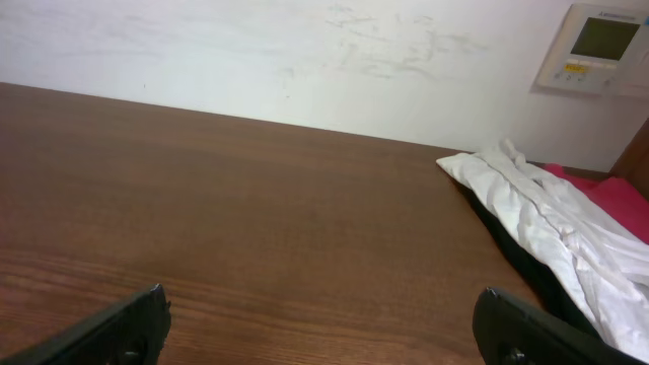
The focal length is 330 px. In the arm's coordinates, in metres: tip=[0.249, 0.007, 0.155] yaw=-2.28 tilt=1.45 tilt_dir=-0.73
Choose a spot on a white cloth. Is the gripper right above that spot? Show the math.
White cloth: at (562, 228)
Where the gripper would land: below the picture
Offset right in the picture ≈ 0.292 m
Offset up in the picture ≈ 0.227 m
Picture right, in the arm's axes = (cos(yaw), sin(yaw)) = (cos(-2.28), sin(-2.28)) = (-0.651, -0.759)
Picture up, in the arm's axes = (-sin(yaw), cos(yaw)) = (0.759, -0.651)
Move = offset right × picture right + offset up × picture up = 0.292 × (-0.651, -0.759) + 0.227 × (0.759, -0.651) = (-0.018, -0.369) m
New position = tip + move = (0.249, 0.007) + (-0.018, -0.369) = (0.231, -0.362) m
Distance to move = √((-0.018)² + (-0.369)²) = 0.369 m
Lined up (within 0.02 m)? 0.369 ≥ 0.02, so no
